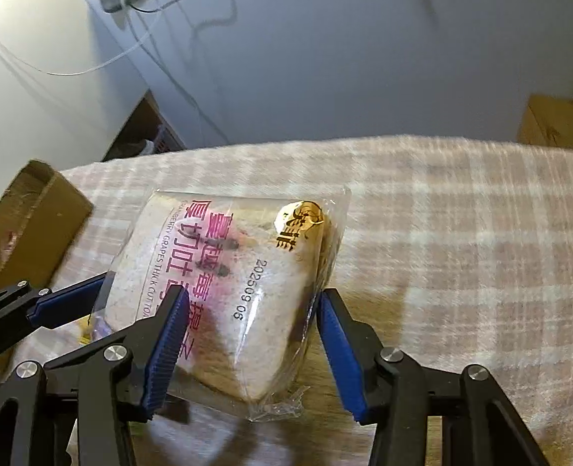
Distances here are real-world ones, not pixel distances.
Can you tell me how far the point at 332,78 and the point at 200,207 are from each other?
0.588 metres

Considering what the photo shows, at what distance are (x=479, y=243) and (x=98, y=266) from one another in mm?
314

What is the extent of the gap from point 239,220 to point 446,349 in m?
0.132

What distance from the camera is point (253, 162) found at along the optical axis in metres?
0.261

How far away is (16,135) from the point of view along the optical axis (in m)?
0.389

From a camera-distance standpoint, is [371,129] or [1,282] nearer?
[1,282]

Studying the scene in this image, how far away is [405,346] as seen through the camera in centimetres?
15.6

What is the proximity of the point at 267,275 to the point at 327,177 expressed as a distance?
13.4 cm

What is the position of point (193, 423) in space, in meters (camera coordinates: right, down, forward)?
(-0.055, 0.123, 0.164)

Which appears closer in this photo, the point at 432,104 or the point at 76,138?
the point at 76,138

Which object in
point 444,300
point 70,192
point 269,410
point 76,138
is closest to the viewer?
point 269,410

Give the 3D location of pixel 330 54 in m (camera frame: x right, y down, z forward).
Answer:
(0.100, -0.363, 0.559)

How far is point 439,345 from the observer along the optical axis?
15.0 centimetres

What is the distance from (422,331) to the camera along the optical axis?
0.516 ft

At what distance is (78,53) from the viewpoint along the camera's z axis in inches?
19.08

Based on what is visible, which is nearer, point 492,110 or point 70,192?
point 70,192

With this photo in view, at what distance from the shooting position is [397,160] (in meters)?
0.217

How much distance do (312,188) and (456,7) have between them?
0.507m

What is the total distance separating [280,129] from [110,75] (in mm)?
462

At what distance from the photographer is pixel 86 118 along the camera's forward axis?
1.792 ft

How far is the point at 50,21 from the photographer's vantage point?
389mm

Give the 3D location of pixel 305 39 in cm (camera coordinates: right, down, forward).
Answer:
(4.9, -38.7, 53.9)

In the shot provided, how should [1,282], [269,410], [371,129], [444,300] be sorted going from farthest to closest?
1. [371,129]
2. [1,282]
3. [444,300]
4. [269,410]
